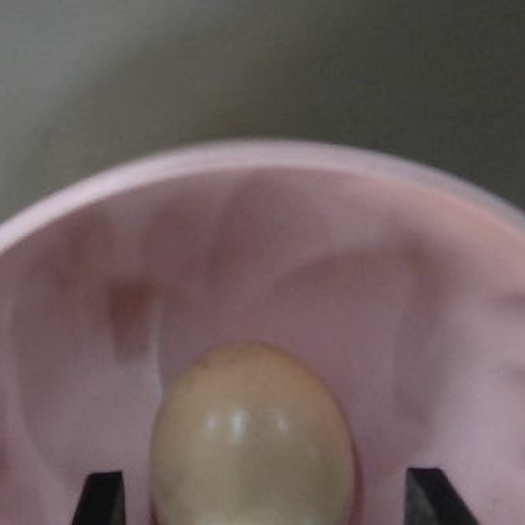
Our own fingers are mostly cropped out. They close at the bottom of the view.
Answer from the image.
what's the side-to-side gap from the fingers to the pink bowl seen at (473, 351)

That's 0.042 m right.

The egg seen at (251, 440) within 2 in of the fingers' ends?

yes

